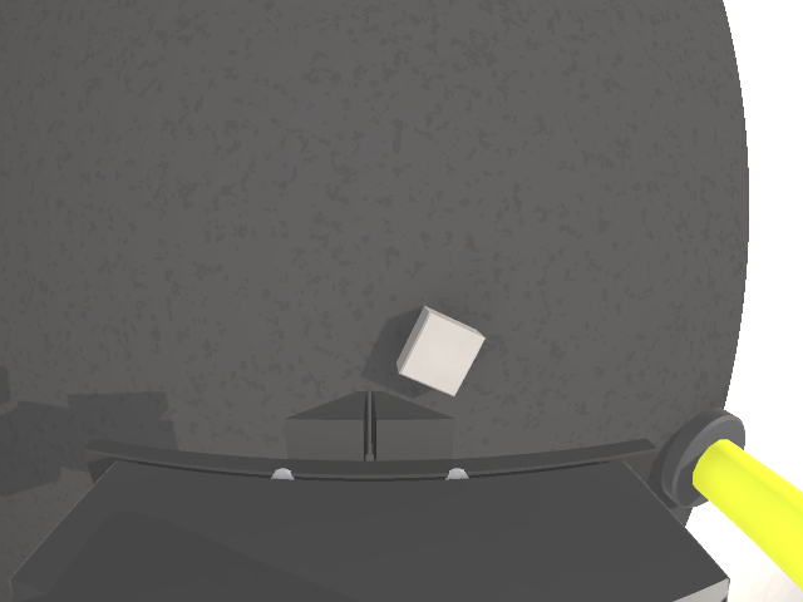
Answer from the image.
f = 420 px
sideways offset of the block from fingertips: 39 mm right
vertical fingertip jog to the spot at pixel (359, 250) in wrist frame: 40 mm up
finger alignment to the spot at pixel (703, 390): 268 mm right / 63 mm down
